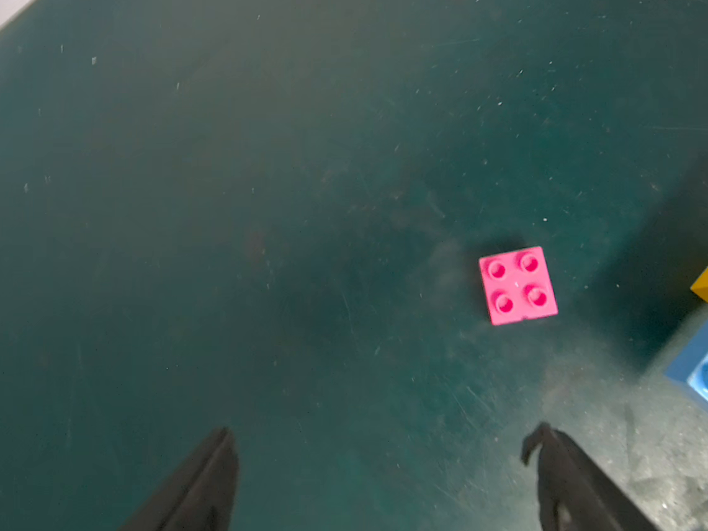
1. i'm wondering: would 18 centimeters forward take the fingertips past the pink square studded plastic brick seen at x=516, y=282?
Yes.
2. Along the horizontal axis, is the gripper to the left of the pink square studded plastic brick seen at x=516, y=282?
Yes.
